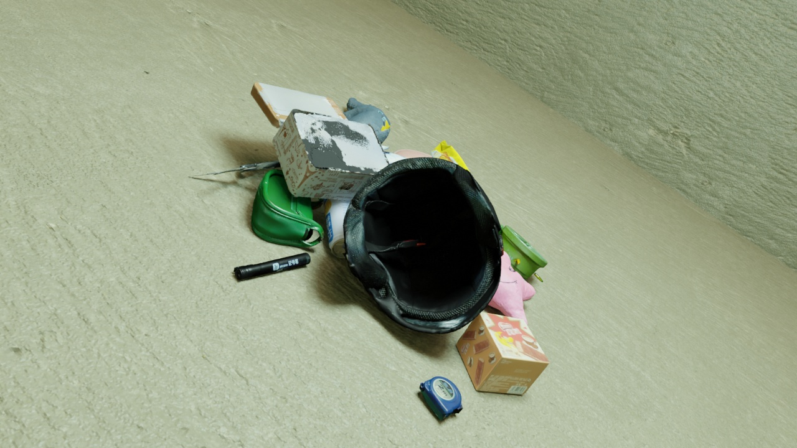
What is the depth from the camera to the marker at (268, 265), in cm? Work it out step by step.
Opposite edges: (234, 275), (310, 258)
True span across the line of sight ~ 11.8 cm
Span in pixels = sqrt((310 - 234)**2 + (275 - 258)**2) = 78 px
Focal length ~ 570 px
Distance = focal length * true span / span in pixels = 570 * 11.8 / 78 = 86.2 cm
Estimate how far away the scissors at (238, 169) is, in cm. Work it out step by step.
Opposite edges: (197, 175), (279, 166)
True span across the line of sight ~ 14.1 cm
Span in pixels = sqrt((279 - 197)**2 + (175 - 166)**2) = 82 px
Distance = focal length * true span / span in pixels = 570 * 14.1 / 82 = 98.0 cm
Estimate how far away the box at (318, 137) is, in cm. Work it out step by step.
Opposite edges: (254, 84), (386, 165)
True span across the line of sight ~ 27.4 cm
Span in pixels = sqrt((386 - 254)**2 + (165 - 84)**2) = 155 px
Distance = focal length * true span / span in pixels = 570 * 27.4 / 155 = 100.8 cm
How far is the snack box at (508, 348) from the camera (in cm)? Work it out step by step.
Opposite edges: (458, 353), (544, 353)
True span across the line of sight ~ 13.3 cm
Span in pixels = 544 - 458 = 86 px
Distance = focal length * true span / span in pixels = 570 * 13.3 / 86 = 88.2 cm
